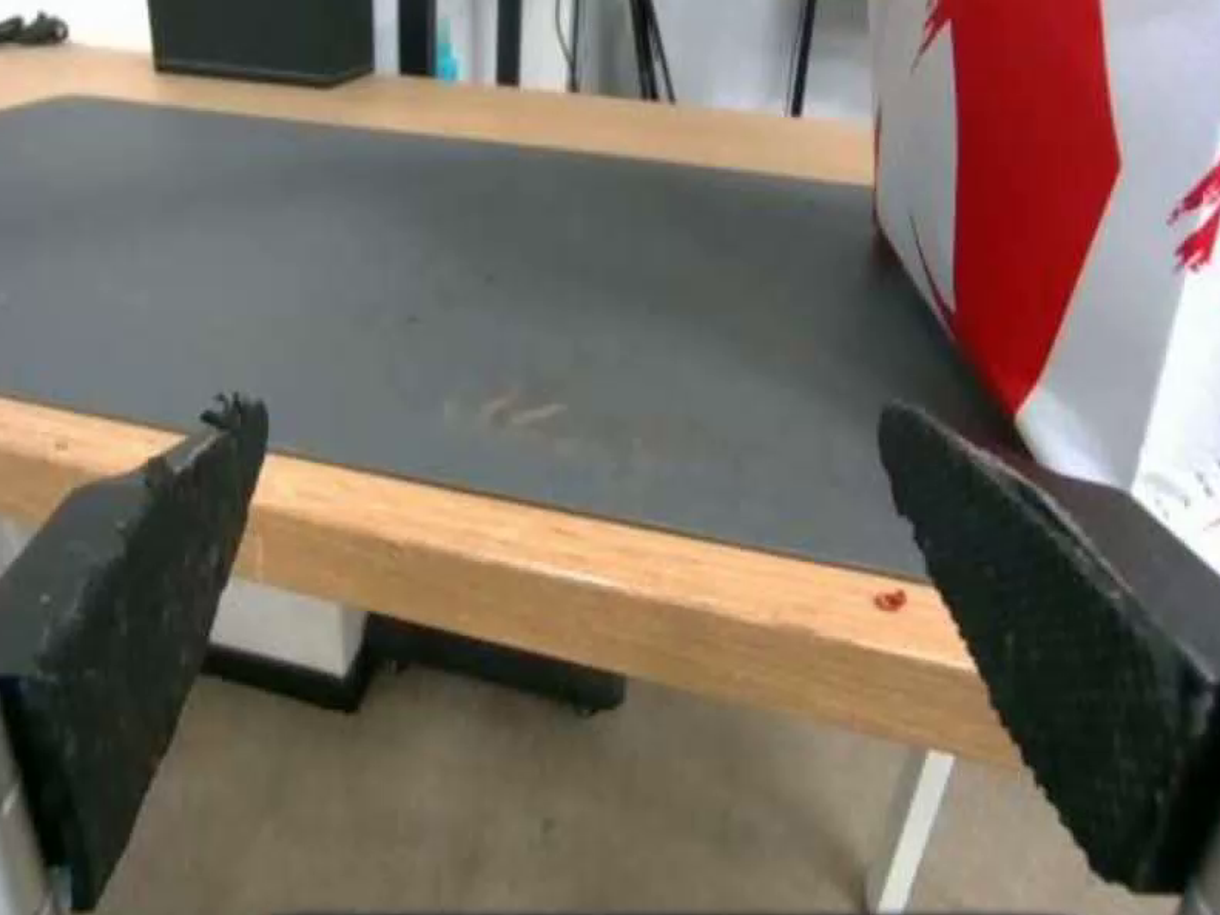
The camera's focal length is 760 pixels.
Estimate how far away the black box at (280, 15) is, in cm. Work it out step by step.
Actual size ≈ 22.6 cm
Opposite edges: (148, 8), (372, 20)
Apparent size = √((372 - 148)² + (20 - 8)²) = 224 px
Distance from the camera = focal length × actual size / apparent size = 760 × 22.6 / 224 = 76.7 cm
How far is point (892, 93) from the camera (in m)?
0.318
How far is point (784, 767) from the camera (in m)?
1.166
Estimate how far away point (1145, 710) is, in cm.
7.6
